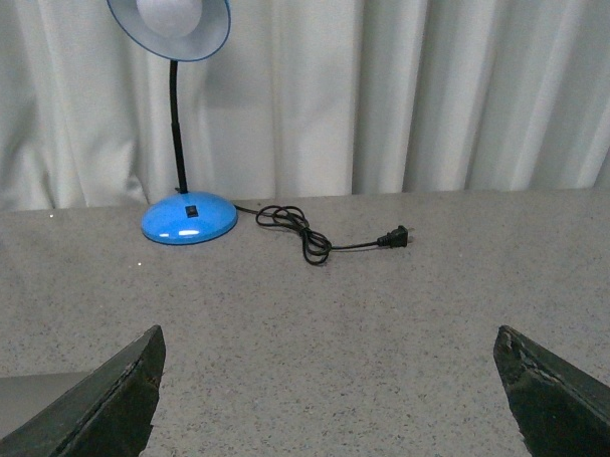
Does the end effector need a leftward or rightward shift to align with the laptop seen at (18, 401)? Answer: left
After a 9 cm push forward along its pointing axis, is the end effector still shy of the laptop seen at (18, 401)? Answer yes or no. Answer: yes
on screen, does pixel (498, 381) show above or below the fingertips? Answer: below
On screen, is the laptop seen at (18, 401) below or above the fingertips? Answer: below
